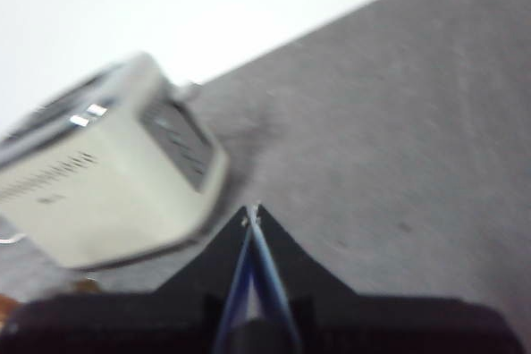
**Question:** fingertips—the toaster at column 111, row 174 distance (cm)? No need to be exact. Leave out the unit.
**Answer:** 29

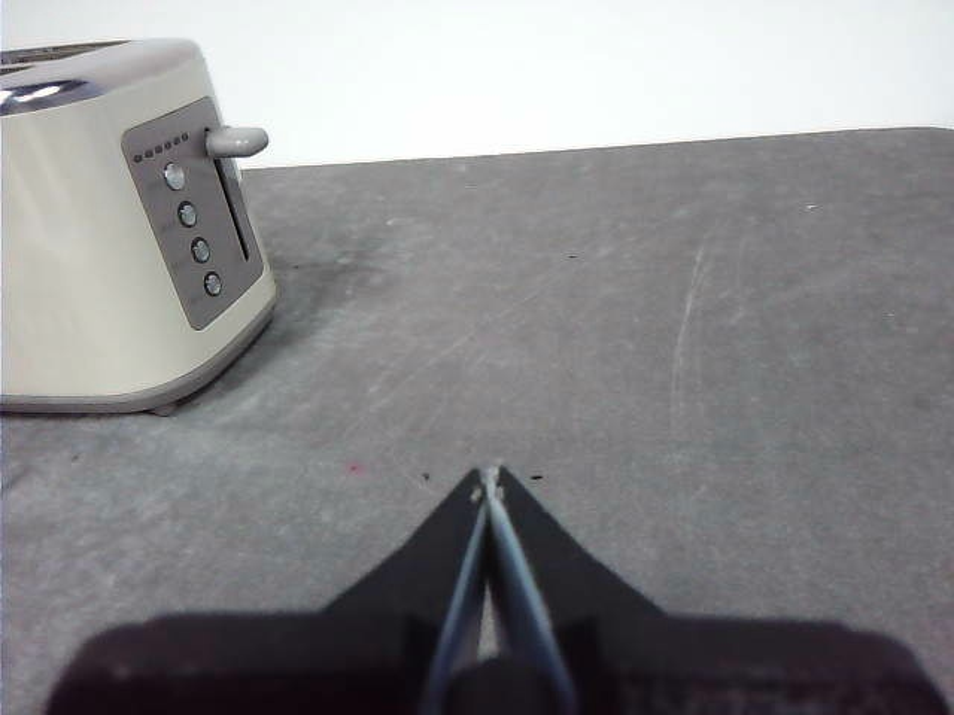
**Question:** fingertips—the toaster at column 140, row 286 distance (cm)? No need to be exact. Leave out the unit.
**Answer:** 29

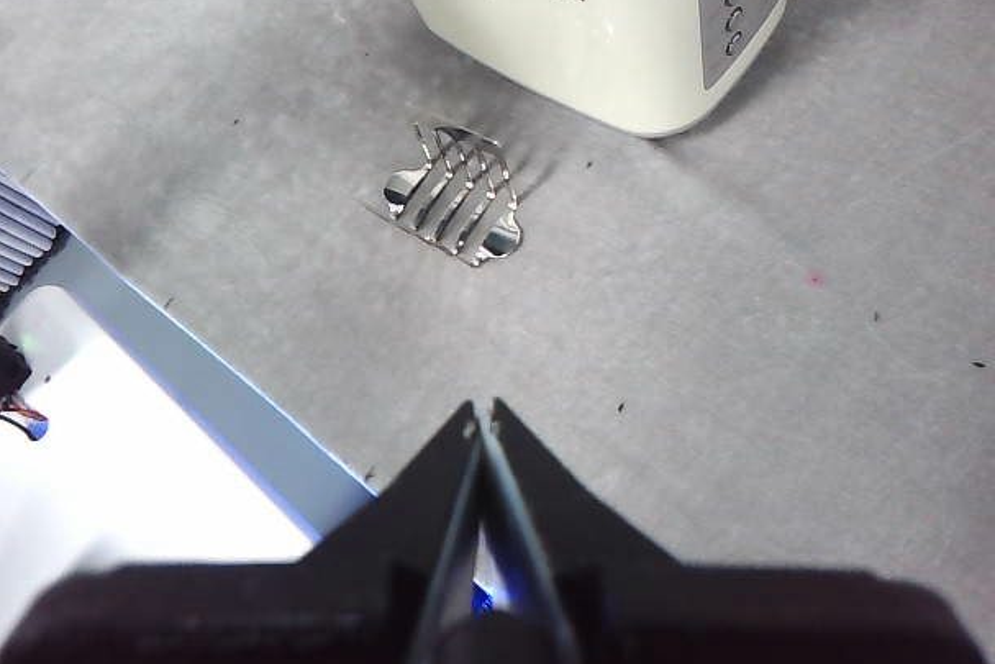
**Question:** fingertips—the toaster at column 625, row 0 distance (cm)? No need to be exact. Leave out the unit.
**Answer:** 29

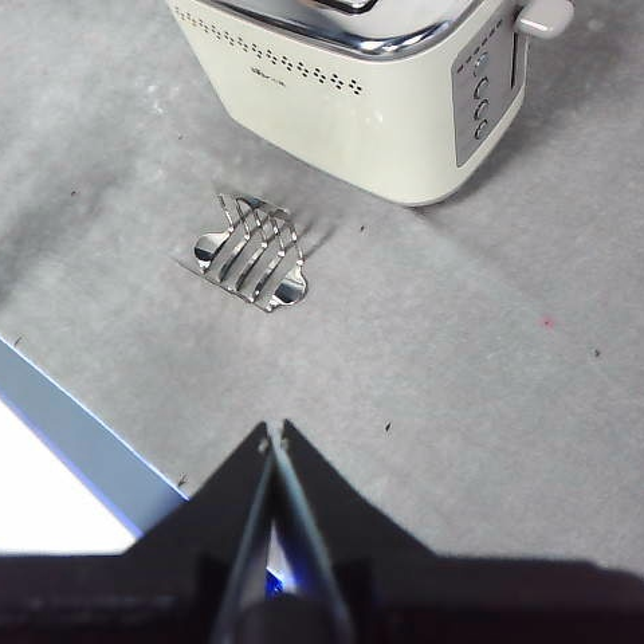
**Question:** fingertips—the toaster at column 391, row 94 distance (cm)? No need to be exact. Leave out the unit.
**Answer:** 29

